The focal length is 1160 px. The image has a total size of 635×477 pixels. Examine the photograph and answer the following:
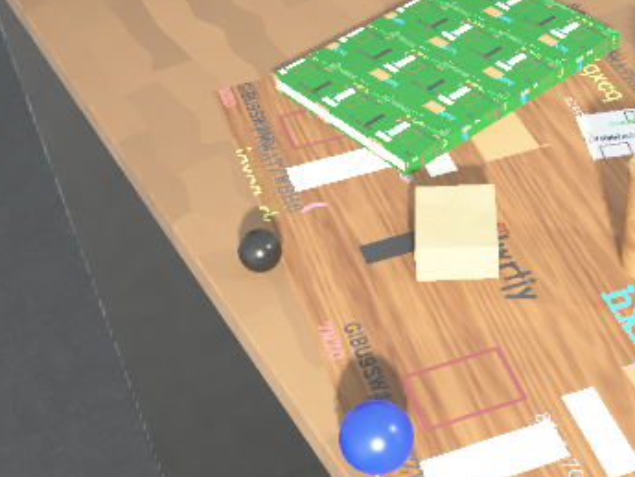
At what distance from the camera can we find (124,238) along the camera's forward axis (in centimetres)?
140.2

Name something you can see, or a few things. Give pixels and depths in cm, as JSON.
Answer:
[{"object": "ball", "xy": [376, 437], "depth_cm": 63.0}, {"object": "book", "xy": [444, 67], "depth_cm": 93.1}]

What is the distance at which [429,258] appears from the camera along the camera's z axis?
756mm

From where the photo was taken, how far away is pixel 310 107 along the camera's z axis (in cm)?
92.7

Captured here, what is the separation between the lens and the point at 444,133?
2.842 ft

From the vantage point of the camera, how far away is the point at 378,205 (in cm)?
83.4

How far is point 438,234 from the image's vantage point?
2.495 ft
